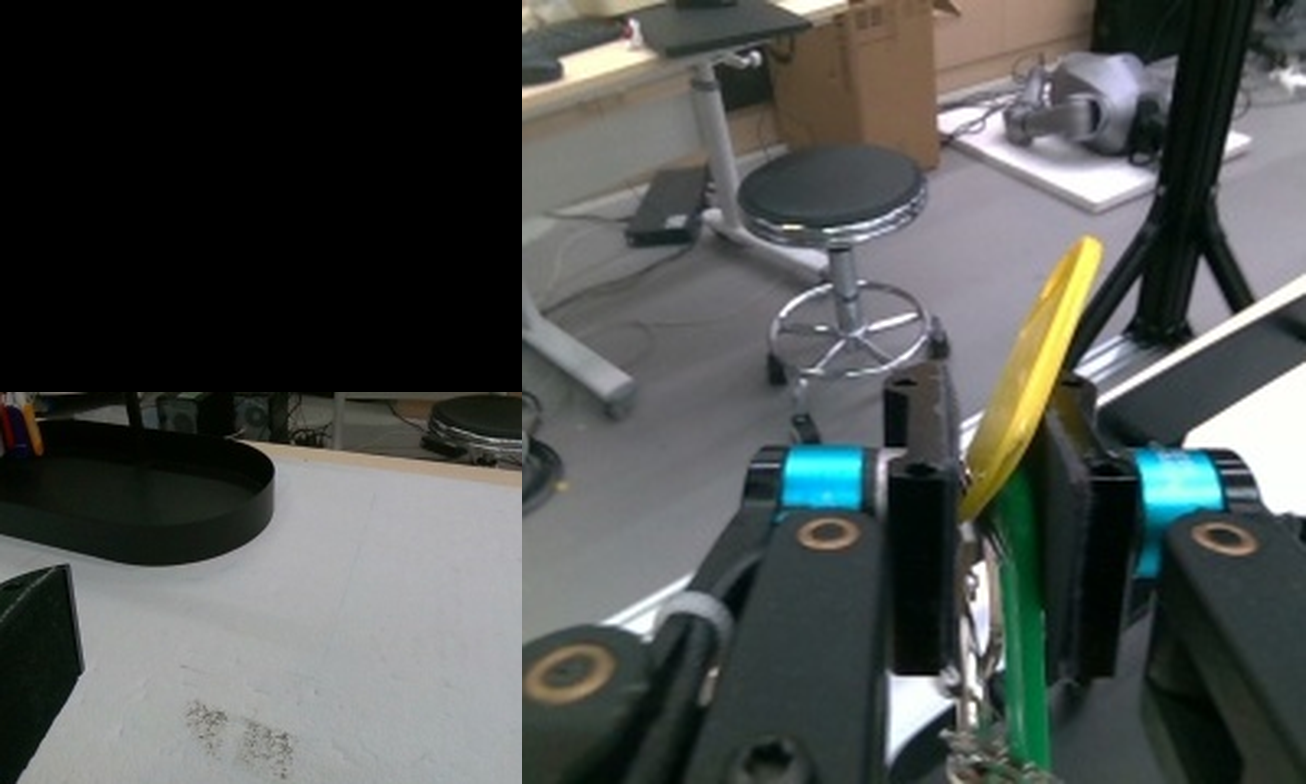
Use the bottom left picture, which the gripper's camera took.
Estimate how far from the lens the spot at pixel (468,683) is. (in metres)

About 0.222 metres.

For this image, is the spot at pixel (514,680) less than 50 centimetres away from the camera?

Yes.

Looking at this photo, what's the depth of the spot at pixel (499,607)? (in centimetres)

About 26.5 centimetres.

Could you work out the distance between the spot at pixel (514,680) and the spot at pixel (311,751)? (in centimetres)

About 10.4 centimetres.

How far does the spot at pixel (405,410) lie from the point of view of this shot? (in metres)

About 2.515 metres.

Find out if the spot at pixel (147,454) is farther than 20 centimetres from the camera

Yes.

